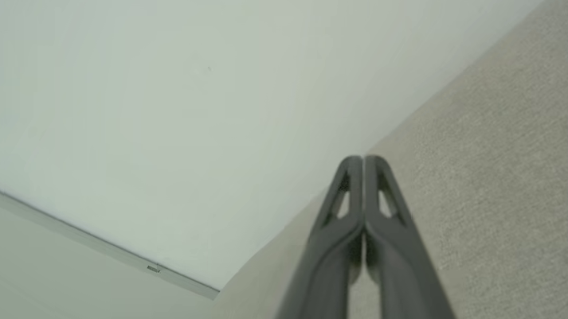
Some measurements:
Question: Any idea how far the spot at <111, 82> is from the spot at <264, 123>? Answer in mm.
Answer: About 294 millimetres

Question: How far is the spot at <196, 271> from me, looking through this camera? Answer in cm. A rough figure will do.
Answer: About 114 centimetres

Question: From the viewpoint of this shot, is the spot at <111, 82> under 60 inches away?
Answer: Yes

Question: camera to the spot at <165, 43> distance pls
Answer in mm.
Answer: About 707 millimetres

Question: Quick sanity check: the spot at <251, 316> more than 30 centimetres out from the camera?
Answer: Yes

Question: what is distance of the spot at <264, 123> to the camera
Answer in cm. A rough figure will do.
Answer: About 76 centimetres

